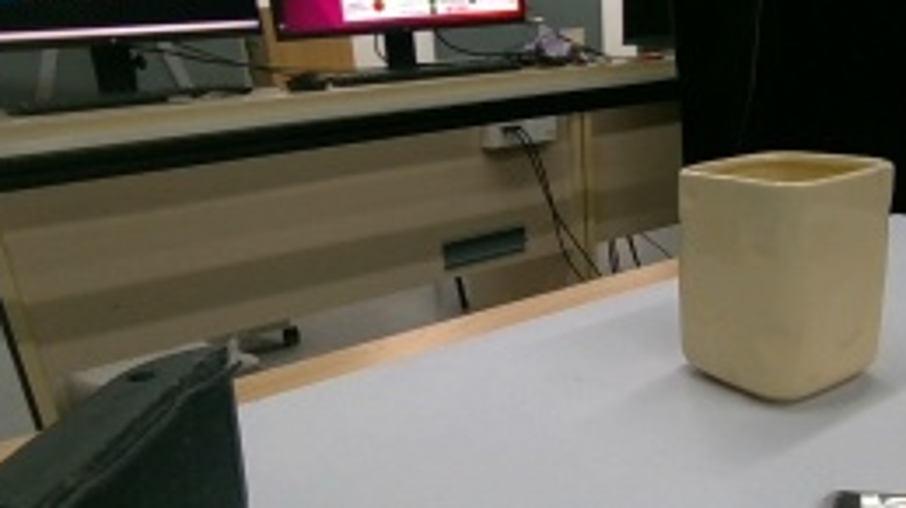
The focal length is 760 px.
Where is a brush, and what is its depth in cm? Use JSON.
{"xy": [844, 506], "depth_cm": 28.8}
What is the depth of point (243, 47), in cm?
197.3
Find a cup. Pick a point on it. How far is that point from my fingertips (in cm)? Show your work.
Where the fingertips would meet: at (587, 376), depth ≈ 11.4 cm
Cup: at (785, 211), depth ≈ 33.5 cm
Ahead = object depth − fingertip depth = 33.5 − 11.4 = 22.1 cm
Right of the fingertips ≈ 10.6 cm
Down from the fingertips ≈ -5.8 cm
Total distance = √(ahead² + right² + down²) = √(22.1² + 10.6² + (-5.8)²) = 25.2 cm
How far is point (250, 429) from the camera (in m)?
0.397
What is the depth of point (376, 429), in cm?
38.5
